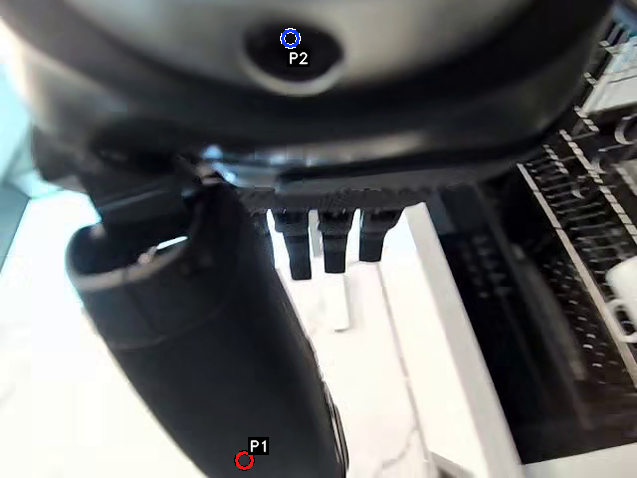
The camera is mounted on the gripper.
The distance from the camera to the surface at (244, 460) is 7.2 cm.
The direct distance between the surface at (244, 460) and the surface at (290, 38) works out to 8.8 cm.
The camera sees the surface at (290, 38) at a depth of 4.5 cm.
